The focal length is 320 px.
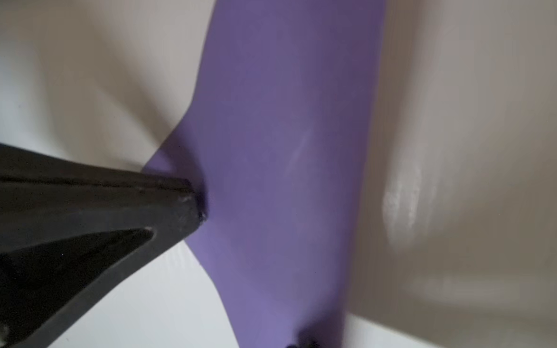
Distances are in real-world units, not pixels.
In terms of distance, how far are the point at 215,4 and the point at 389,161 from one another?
0.054 m

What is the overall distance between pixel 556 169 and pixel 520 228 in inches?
0.54

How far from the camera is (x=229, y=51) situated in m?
0.080

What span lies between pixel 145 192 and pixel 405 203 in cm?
7.7

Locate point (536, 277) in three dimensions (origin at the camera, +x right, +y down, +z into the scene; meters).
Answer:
(0.057, 0.021, 0.068)

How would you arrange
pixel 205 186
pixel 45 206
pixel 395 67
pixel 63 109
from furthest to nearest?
pixel 63 109 > pixel 205 186 > pixel 45 206 > pixel 395 67

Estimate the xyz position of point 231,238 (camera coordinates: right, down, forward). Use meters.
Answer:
(-0.017, 0.022, 0.115)

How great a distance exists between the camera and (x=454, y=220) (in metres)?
0.072

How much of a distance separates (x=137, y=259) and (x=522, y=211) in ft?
0.363

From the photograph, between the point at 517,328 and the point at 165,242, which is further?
the point at 165,242

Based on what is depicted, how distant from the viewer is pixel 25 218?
0.272 feet

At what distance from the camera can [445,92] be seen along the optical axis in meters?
0.063

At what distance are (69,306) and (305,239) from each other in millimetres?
79

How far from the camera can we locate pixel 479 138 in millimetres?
63

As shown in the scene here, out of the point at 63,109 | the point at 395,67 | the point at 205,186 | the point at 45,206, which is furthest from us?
the point at 63,109

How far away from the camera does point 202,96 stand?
0.307ft

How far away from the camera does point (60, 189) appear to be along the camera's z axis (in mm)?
92

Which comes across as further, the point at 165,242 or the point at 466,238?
the point at 165,242

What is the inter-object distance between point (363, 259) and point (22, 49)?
0.498 feet

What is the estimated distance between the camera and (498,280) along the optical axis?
0.072 metres

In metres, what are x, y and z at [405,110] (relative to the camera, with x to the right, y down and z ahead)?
(0.027, -0.013, 0.068)

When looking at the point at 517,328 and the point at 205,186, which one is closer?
the point at 517,328

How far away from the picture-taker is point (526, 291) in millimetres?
70
